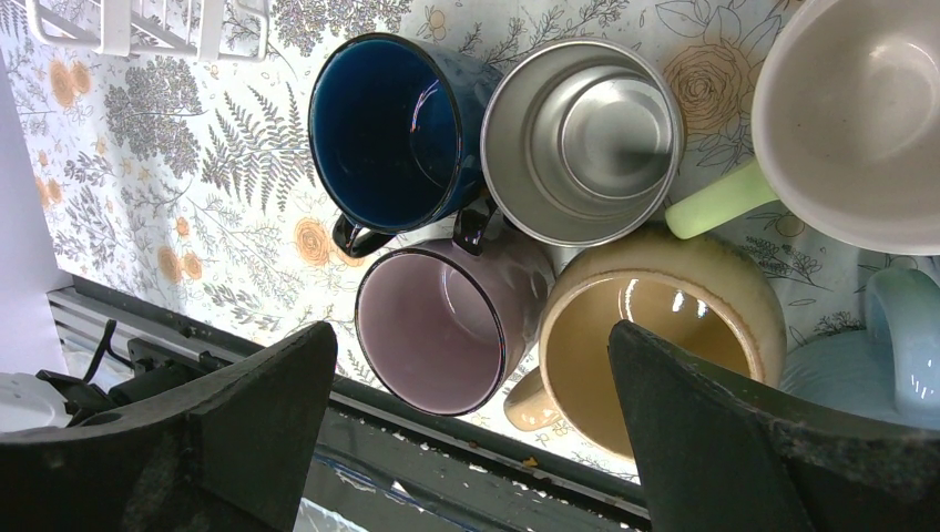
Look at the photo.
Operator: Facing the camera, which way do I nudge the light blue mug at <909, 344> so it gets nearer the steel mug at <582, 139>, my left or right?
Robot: right
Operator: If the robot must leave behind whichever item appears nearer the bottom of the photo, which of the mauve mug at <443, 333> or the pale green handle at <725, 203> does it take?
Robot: the pale green handle
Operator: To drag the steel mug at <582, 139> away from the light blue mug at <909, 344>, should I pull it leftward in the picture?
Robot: yes
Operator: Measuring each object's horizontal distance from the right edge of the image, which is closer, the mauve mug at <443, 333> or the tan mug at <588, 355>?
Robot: the tan mug
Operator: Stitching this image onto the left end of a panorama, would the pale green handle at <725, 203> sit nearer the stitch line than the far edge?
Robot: yes
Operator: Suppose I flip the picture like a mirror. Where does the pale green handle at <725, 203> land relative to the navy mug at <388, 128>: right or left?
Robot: left
